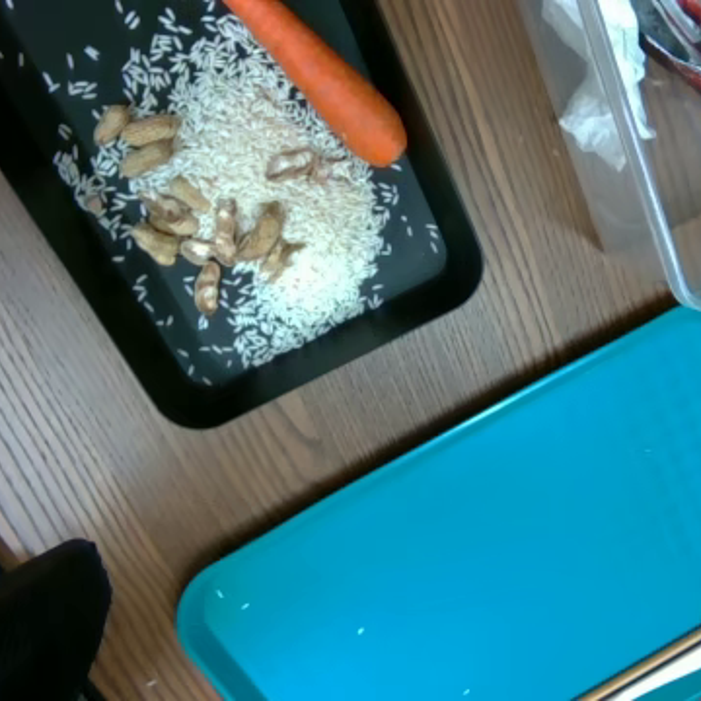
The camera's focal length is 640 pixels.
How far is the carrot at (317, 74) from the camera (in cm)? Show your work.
Real size: about 2.4 cm
Endpoints: (300, 90), (338, 56)
Size in pixels = sqrt((338 - 300)^2 + (90 - 56)^2) = 51 px
Depth = focal length * real size / size in pixels = 640 * 2.4 / 51 = 30.1 cm
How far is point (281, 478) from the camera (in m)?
0.39
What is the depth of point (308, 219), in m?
0.34
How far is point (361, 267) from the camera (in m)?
0.35
